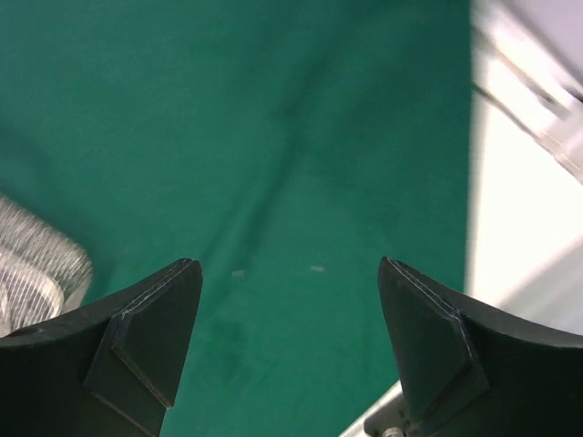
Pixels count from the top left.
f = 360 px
how far away is the tray at pixel (36, 274) from the camera in this shot about 11.9 in
So how far away from us is the surface at (340, 332) in this picture? about 14.4 in
What's the spatial distance between the tray at pixel (36, 274) and the surface at (545, 248)? about 17.5 in
